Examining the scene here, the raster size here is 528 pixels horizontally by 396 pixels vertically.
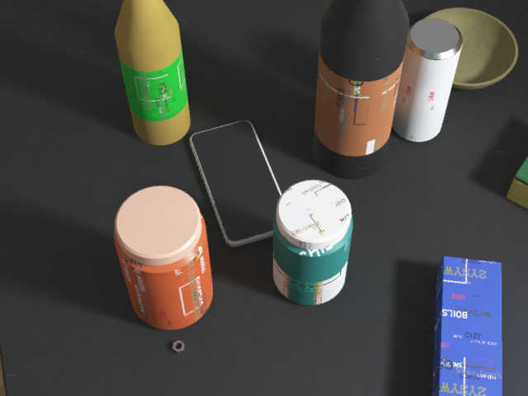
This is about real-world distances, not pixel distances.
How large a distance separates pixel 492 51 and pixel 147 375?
519 millimetres

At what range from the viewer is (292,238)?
2.438 ft

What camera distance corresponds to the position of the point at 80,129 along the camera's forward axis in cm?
94.8

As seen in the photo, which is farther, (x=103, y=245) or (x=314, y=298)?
(x=103, y=245)

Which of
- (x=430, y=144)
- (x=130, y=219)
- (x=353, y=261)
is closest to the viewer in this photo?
(x=130, y=219)

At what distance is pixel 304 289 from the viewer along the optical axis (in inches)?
31.51

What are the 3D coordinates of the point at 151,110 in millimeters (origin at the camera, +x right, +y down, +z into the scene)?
(-111, -87, 887)

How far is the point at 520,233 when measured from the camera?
0.872 m

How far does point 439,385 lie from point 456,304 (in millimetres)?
79

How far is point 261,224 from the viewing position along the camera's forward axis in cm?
87.1

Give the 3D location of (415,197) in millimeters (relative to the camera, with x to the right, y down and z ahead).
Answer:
(151, 0, 897)

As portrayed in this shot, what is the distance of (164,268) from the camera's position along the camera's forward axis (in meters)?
0.723

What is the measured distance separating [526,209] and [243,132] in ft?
0.970

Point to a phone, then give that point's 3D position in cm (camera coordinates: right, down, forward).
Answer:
[238,181], at (-2.6, -1.7, 89.9)

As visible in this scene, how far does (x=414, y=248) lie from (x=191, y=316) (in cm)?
22.6

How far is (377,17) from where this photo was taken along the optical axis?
2.420 feet

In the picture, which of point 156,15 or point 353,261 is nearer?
point 156,15

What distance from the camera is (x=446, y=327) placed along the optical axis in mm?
776
